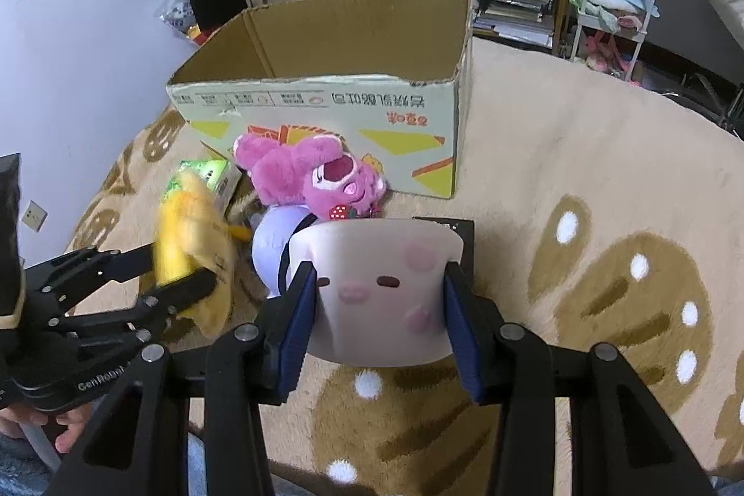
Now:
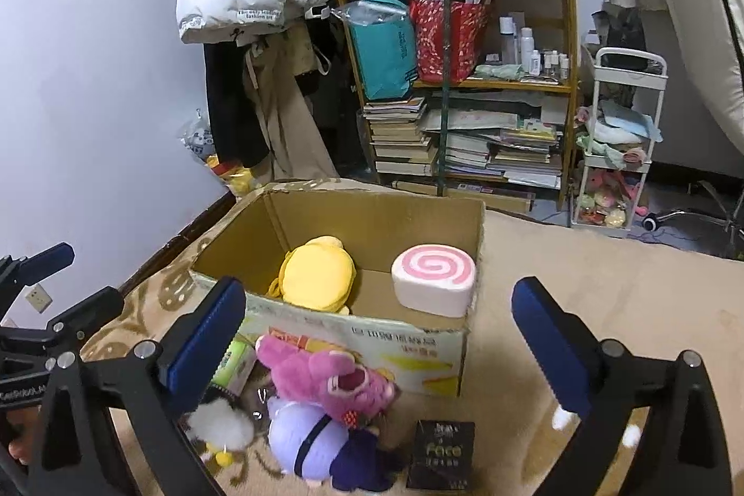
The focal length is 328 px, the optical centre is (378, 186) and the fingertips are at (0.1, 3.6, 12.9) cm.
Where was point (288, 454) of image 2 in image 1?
[271, 264]
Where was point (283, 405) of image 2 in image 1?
[265, 214]
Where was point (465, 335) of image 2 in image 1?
[456, 90]
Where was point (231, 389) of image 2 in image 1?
[213, 206]
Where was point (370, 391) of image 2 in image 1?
[359, 180]
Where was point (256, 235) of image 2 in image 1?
[236, 53]
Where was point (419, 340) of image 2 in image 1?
[406, 100]
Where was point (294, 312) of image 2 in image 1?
[271, 90]
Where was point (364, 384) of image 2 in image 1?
[352, 173]
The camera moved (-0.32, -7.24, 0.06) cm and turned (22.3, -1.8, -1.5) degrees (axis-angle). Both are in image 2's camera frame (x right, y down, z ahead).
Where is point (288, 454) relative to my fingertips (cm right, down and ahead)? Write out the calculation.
In image 1: (271, 264)
Lens distortion: too large to triangulate
Depth by eye ≈ 17.6 cm
Right of the camera ≈ -6.7 cm
Down from the camera ≈ 20.0 cm
From the fingertips = (right, down, depth) - fingertips = (-6.7, 20.0, 17.6) - (0.1, 3.6, 12.9) = (-6.8, 16.4, 4.7) cm
Would closing now pinch that exact spot? no
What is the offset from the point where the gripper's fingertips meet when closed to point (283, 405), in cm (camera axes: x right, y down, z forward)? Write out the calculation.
In image 1: (265, 214)
Lens distortion: too large to triangulate
Depth by eye ≈ 23.8 cm
Right of the camera ≈ -8.6 cm
Down from the camera ≈ 19.7 cm
From the fingertips = (right, down, depth) - fingertips = (-8.6, 19.7, 23.8) - (0.1, 3.6, 12.9) = (-8.7, 16.1, 10.9) cm
Would closing now pinch that exact spot? no
